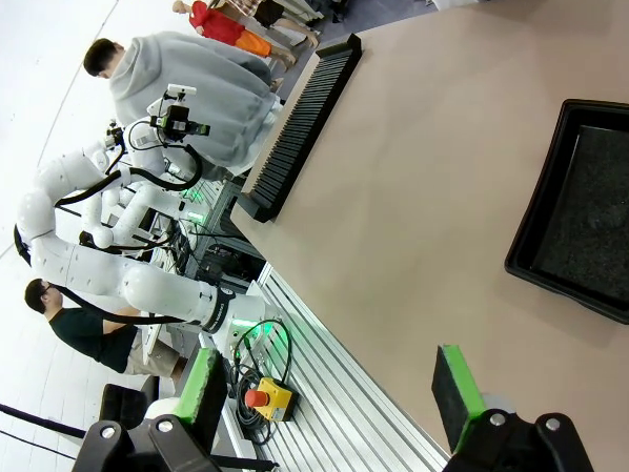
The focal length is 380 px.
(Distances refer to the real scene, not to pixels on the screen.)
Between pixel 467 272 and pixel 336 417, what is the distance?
0.433 metres

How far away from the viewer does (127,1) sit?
3.807 metres

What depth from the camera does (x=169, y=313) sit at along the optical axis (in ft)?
2.933

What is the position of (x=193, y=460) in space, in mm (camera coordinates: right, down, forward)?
(-32, 58, 82)

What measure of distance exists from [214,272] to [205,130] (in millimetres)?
1616

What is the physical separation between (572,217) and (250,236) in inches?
29.46

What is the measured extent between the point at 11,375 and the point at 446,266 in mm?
3662

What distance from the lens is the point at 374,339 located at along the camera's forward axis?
0.454m

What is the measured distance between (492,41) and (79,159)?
950 mm

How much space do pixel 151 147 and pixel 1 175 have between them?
188.61 inches

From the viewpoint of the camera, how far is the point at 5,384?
229.0 cm

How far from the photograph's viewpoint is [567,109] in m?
0.304

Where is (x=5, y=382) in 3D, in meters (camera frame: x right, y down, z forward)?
(-2.681, 1.238, 2.308)

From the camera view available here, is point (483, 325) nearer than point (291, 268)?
Yes

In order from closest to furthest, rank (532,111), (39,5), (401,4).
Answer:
(532,111) → (401,4) → (39,5)

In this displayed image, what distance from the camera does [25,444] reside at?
198.5 centimetres

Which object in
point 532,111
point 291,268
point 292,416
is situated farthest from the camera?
point 292,416

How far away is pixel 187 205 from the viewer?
1.962 m

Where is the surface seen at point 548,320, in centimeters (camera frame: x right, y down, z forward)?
(20.6, 7.3, 28.3)

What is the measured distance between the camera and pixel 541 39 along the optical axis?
384mm

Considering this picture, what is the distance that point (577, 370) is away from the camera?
0.792ft

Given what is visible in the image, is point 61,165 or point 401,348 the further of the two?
point 61,165

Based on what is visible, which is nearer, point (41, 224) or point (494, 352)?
point (494, 352)
